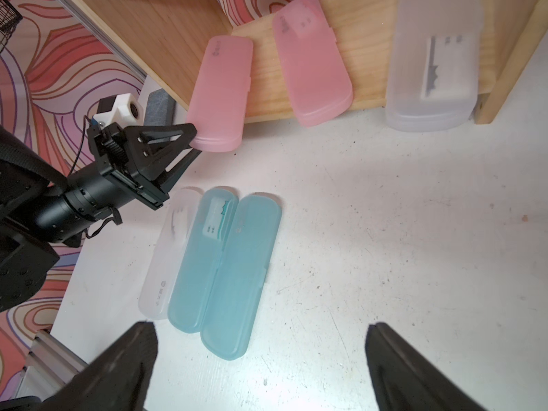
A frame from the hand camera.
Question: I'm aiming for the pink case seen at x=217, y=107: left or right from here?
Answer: Left

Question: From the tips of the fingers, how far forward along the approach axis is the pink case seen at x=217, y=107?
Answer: 11.0 inches

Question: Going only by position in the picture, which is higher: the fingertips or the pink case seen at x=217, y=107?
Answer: The pink case seen at x=217, y=107

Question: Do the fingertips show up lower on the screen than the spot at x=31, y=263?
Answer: Yes

